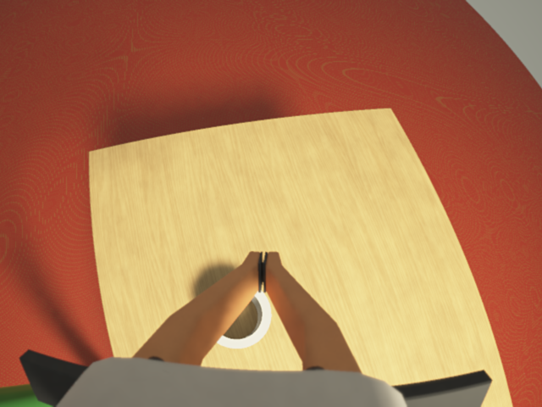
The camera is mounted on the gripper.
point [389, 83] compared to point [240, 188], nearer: Point [240, 188].
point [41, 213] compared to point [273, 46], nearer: Point [41, 213].
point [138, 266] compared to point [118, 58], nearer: Point [138, 266].
